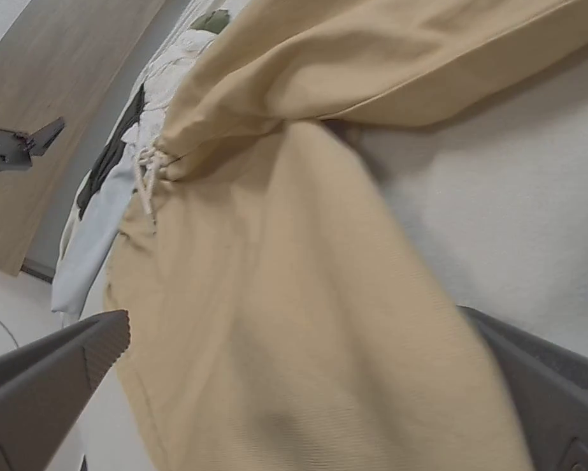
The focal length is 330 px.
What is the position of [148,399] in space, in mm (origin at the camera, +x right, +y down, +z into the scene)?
(-92, 112, 203)

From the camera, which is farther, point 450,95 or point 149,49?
point 149,49

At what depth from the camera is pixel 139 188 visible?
0.314m

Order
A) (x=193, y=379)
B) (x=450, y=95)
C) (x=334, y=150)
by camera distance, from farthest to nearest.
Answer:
1. (x=193, y=379)
2. (x=334, y=150)
3. (x=450, y=95)

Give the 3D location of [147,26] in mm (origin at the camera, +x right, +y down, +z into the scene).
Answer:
(-511, -691, 911)

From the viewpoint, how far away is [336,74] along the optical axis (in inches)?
4.83

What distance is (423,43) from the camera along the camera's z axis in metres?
0.099

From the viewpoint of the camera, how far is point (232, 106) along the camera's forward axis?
0.535ft

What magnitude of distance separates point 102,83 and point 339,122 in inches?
40.87

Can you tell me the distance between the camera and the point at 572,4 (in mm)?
57

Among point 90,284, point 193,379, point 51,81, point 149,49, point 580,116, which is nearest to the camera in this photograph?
point 580,116

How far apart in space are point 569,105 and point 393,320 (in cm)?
7.9

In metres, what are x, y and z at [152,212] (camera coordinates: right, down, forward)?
(-0.137, -0.018, 0.307)

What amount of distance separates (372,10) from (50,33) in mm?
1142

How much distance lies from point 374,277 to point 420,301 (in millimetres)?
14

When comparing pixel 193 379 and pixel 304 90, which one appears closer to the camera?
pixel 304 90

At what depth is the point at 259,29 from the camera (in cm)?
16.2

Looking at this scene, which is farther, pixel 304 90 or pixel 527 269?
pixel 304 90

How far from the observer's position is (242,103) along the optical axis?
6.22 inches

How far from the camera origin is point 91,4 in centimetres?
79.2

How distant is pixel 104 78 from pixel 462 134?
1.109 meters

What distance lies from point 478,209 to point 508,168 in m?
0.015

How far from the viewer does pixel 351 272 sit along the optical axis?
0.096m
